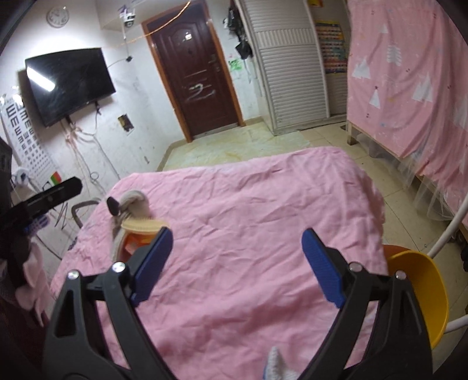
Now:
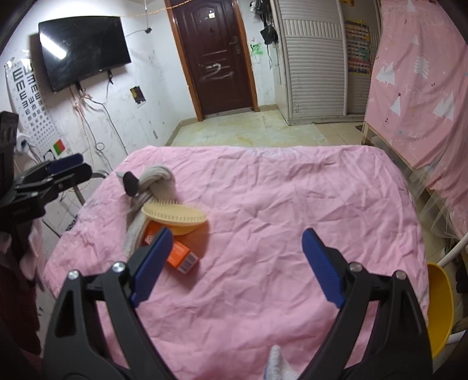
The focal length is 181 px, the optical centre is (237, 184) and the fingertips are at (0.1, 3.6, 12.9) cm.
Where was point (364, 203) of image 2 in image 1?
[303, 202]
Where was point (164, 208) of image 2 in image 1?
[140, 223]
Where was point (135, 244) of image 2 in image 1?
[117, 252]
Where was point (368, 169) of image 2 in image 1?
[314, 169]
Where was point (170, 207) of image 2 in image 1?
[145, 222]
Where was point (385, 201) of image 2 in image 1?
[326, 197]
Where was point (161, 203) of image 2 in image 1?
[137, 219]
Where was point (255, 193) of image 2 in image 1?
[209, 204]
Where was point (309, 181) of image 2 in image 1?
[254, 189]
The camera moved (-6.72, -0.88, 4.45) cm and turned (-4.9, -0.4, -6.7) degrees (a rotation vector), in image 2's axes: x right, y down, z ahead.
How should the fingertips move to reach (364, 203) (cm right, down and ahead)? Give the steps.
Same point in image 1: (303, 202)
Lens distortion: too large to triangulate
Estimated depth ≈ 17.7 cm
Right of the camera ≈ 15.3 cm
Down from the camera ≈ 2.4 cm
Offset = (right, down, depth) - fingertips = (15.3, 2.4, 17.7) - (0.1, 3.6, 12.9) = (15.2, -1.2, 4.8) cm
Between the fingers? no
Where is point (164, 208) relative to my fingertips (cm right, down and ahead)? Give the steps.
Same point in image 1: (140, 223)
Lens distortion: too large to triangulate
Estimated depth ≈ 19.5 cm
Right of the camera ≈ -8.4 cm
Down from the camera ≈ 2.8 cm
Offset = (right, down, depth) - fingertips = (-8.4, 2.8, 19.5) - (0.1, 3.6, 12.9) = (-8.5, -0.8, 6.6) cm
Between the fingers? no
